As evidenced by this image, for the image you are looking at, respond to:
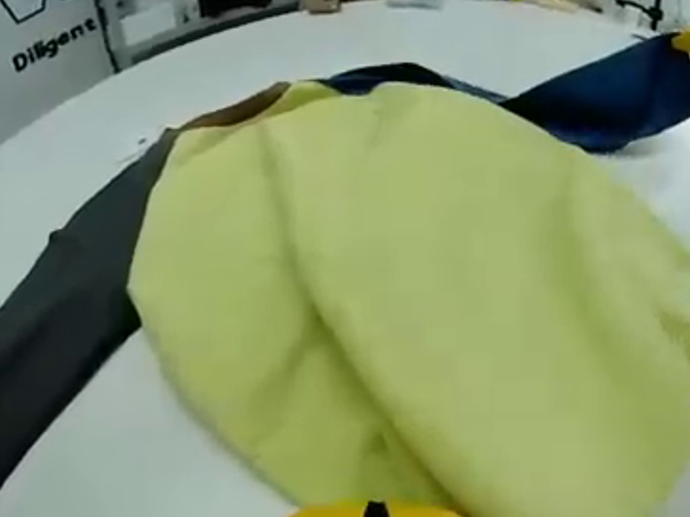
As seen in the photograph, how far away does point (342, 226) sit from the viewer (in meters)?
0.190

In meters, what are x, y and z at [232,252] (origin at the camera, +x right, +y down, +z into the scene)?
(-0.057, -0.004, 0.200)

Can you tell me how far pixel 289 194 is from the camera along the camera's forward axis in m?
0.220

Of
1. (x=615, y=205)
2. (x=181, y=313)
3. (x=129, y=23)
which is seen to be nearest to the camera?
(x=181, y=313)

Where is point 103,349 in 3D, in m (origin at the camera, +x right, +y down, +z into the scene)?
(-0.121, 0.040, 0.170)

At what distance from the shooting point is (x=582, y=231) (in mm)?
168

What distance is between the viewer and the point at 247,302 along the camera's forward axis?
0.569 feet

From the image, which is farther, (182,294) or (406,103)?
(406,103)

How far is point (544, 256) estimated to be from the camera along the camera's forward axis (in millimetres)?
166

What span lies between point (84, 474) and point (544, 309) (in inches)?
8.00

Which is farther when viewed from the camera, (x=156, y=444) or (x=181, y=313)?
(x=181, y=313)

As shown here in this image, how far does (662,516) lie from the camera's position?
0.087 m

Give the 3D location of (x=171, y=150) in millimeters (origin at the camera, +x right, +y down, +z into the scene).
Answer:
(-139, -91, 296)

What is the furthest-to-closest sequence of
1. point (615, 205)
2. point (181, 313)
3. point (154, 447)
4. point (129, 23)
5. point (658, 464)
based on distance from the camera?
point (129, 23) → point (615, 205) → point (181, 313) → point (154, 447) → point (658, 464)

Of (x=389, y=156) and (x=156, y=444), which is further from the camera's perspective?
(x=389, y=156)

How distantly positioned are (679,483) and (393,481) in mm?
113

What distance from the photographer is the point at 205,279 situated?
0.187 m

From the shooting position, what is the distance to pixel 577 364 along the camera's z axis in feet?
0.402

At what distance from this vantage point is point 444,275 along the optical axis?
160 millimetres

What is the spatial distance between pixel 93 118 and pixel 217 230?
1.533ft

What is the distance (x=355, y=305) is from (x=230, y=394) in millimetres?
58

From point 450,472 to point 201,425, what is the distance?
0.096 meters

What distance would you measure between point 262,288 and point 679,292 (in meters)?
0.207
